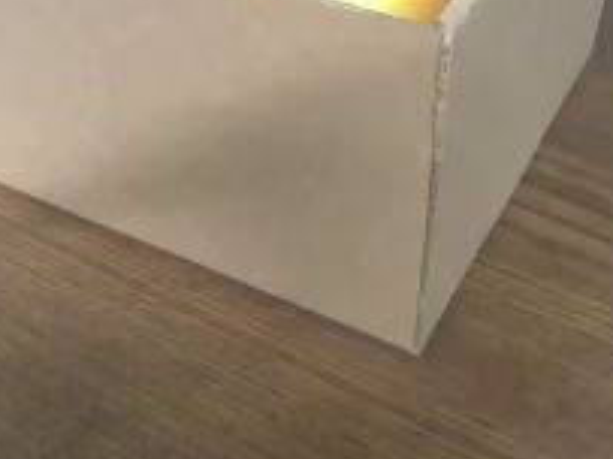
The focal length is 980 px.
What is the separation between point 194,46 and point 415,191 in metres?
0.06

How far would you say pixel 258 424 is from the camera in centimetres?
24.0

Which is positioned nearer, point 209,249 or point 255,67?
point 255,67

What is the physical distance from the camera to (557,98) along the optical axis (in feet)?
0.98

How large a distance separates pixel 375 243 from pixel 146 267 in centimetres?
7.9

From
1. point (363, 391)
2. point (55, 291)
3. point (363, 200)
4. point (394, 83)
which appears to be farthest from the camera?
point (55, 291)

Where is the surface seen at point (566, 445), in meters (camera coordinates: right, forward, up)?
(0.062, 0.233, -0.052)

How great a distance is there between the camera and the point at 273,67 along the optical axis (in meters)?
0.20

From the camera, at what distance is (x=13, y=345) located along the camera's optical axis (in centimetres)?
25.8

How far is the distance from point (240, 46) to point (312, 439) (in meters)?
0.10

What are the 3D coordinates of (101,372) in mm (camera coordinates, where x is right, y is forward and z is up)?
(-53, 251, -37)

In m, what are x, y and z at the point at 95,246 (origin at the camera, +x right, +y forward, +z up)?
(-0.060, 0.279, -0.005)

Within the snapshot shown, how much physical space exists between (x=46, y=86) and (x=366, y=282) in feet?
0.30

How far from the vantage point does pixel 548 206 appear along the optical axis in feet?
0.93

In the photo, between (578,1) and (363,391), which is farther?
(578,1)

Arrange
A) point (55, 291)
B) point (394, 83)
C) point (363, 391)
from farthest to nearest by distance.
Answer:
point (55, 291) → point (363, 391) → point (394, 83)

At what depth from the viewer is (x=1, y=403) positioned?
24.7 centimetres

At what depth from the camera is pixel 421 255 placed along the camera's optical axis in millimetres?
217

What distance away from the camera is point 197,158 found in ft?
0.77

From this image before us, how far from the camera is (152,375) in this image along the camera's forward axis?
0.25 m

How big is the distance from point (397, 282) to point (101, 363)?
0.08 meters

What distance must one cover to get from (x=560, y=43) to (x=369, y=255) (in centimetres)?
9.1

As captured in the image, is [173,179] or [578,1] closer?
[173,179]
